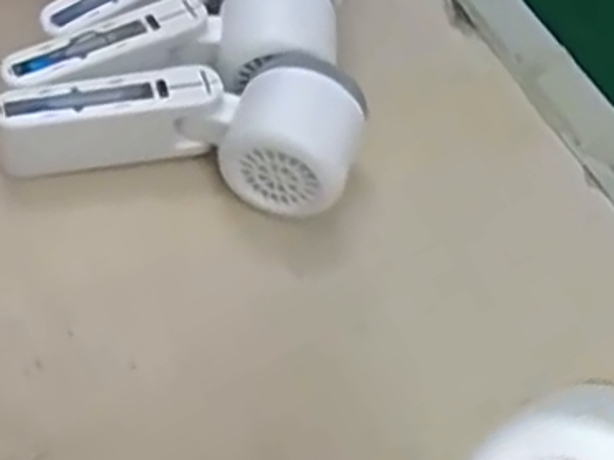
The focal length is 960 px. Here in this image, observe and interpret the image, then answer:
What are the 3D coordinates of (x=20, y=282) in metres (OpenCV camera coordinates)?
(-0.123, 0.022, 0.401)

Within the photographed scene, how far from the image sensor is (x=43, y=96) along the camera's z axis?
1.354 ft

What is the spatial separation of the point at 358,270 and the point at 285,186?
0.053 metres

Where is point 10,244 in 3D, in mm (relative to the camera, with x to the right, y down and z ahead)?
(-131, 6, 412)

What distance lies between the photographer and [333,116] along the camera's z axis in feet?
1.399

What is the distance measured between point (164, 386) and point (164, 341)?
0.019 meters

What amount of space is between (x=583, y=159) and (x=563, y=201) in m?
0.033

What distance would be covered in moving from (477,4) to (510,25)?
2.2 cm

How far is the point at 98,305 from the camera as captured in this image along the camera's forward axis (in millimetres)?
406

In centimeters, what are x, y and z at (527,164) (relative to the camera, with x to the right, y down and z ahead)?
(10.7, -3.3, 49.0)

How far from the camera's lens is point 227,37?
460 mm

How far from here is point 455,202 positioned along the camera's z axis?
18.65 inches

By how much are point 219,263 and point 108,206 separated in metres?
0.058

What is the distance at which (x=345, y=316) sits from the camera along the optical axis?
1.436 feet

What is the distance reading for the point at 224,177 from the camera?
1.464ft

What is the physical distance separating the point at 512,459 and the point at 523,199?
0.834 ft

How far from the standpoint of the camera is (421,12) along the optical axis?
21.26 inches

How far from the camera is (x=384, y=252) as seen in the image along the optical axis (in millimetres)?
455
